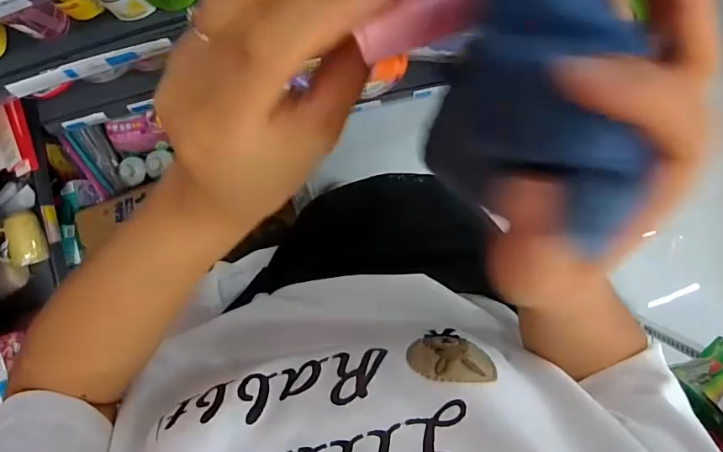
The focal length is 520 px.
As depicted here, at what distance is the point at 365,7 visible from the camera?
0.14 m

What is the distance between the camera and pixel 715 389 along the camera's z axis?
2.481ft

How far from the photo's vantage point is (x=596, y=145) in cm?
11.8

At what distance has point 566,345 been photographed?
0.29 meters

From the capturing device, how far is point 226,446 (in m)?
0.25

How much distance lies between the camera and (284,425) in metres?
0.27

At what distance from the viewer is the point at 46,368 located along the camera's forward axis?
0.26m

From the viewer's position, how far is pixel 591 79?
10.9 cm

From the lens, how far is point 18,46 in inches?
21.80
